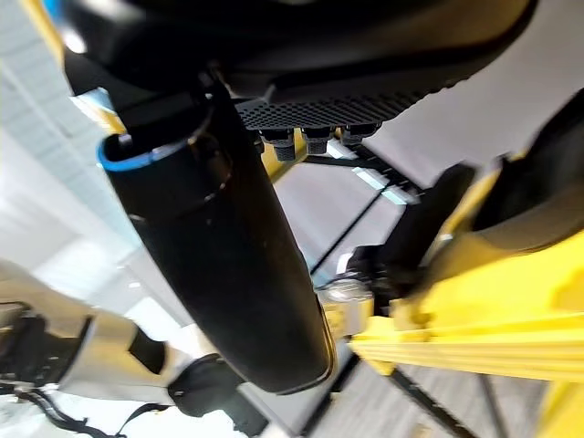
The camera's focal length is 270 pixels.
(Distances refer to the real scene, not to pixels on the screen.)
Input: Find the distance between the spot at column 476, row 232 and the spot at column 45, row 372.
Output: Close to 44.0cm.
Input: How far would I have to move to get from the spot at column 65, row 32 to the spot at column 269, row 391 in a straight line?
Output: Best guess: 9.8cm.
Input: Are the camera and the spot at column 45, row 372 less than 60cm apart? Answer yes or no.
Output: yes
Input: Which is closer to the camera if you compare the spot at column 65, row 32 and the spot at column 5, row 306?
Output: The spot at column 65, row 32 is the nearer one.
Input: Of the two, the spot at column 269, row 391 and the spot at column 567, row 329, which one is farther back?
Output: The farther one is the spot at column 567, row 329.
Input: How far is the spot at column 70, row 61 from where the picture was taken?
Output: Its depth is about 4.7cm.
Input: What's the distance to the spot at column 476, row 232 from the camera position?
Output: That's 26.9cm.
